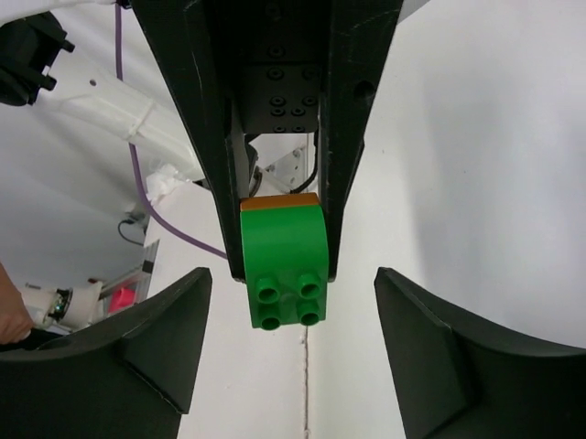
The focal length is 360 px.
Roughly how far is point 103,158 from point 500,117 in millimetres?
1092

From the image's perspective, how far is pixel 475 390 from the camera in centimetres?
6.8

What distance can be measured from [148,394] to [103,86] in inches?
15.90

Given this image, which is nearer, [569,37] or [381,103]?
[569,37]

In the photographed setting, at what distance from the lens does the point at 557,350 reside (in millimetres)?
67

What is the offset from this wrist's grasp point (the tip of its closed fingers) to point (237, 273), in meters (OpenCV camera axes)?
(-0.025, 0.000, 0.010)

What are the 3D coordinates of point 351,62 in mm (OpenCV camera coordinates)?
(17, -54, 120)

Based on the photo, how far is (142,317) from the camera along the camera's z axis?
92 millimetres

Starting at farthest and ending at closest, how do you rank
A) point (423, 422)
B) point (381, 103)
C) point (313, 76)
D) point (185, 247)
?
point (185, 247) > point (381, 103) > point (313, 76) > point (423, 422)

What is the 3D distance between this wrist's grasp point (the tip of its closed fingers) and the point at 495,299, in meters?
0.259

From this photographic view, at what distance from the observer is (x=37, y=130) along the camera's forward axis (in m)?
0.984

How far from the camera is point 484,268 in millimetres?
344

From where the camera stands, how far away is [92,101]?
38.8 cm

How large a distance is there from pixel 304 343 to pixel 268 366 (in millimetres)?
68

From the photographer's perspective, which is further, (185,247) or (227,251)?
(185,247)

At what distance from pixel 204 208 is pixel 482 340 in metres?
0.782

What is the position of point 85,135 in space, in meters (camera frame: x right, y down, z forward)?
(-0.613, -0.253, 1.023)

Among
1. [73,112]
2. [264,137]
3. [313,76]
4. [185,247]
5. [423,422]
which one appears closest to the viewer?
[423,422]

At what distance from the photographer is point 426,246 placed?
396mm

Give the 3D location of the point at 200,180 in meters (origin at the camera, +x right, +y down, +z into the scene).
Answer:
(-0.134, -0.058, 0.485)

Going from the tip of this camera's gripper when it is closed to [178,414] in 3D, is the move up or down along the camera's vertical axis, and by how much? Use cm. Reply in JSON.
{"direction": "down", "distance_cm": 3.6}

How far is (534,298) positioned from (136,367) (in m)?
0.329

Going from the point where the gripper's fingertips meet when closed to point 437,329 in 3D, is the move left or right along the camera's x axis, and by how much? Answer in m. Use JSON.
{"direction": "right", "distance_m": 0.036}

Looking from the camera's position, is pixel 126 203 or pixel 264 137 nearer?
pixel 264 137

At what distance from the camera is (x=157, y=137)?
1.413 ft

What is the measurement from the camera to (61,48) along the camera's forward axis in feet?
1.208

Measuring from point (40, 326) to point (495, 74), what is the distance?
3.890 ft
